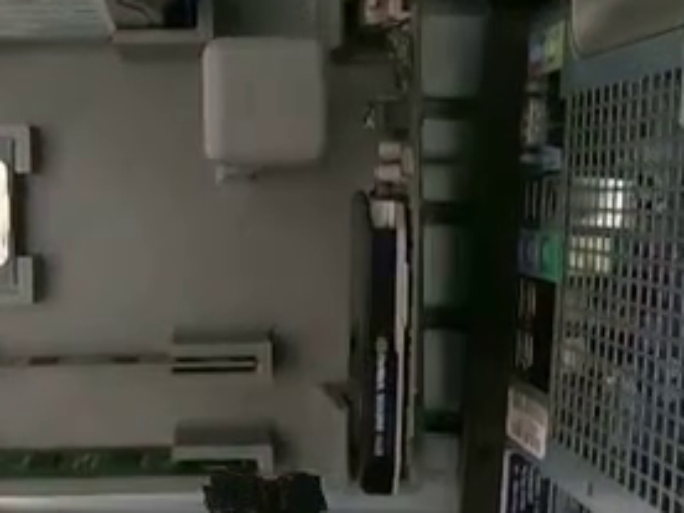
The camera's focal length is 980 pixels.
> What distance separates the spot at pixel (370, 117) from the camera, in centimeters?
The camera is 36.0 centimeters from the spot at pixel (370, 117).
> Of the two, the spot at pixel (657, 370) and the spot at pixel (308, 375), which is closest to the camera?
Going with the spot at pixel (657, 370).
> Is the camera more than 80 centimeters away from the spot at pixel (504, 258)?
no
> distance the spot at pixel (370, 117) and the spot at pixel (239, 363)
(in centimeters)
It comes to 10.1 centimeters.
